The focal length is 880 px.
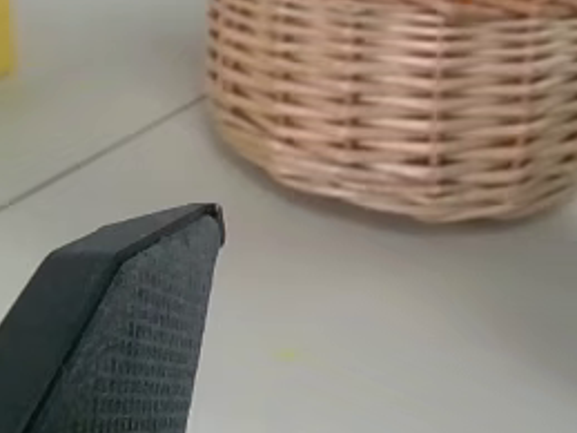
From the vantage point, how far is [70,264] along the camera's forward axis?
80 mm

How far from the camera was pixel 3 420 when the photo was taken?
6.5 centimetres

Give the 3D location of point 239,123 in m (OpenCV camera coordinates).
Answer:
(-0.020, -0.039, 0.379)

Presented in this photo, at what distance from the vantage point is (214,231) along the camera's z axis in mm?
104

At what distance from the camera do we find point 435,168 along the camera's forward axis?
1.101 ft

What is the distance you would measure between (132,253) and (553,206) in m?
0.355

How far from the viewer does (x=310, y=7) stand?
0.324 meters

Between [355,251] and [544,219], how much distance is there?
0.096 meters

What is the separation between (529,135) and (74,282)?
281 mm

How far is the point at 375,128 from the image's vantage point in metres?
0.334

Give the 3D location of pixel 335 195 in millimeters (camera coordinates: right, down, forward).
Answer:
(20, -9, 363)

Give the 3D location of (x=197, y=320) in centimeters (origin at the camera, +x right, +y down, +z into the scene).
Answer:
(-1.0, 1.1, 9.9)

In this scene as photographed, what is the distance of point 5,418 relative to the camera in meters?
0.065

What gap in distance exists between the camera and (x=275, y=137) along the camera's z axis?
14.49 inches

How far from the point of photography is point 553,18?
30.8 centimetres
